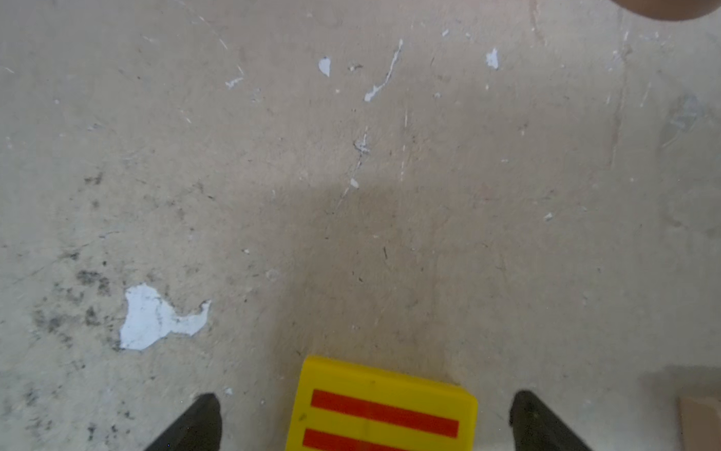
range to the striped-yellow brick at (381, 428):
11.1 cm
viewer distance to pixel (401, 107):
14.1 cm
pixel (222, 148) observed depth:
13.5 cm
pixel (519, 356) observed depth:
13.0 cm
depth order pixel (443, 354) vs pixel (514, 2) - farther:
pixel (514, 2)
pixel (62, 33) z-depth:
13.8 cm
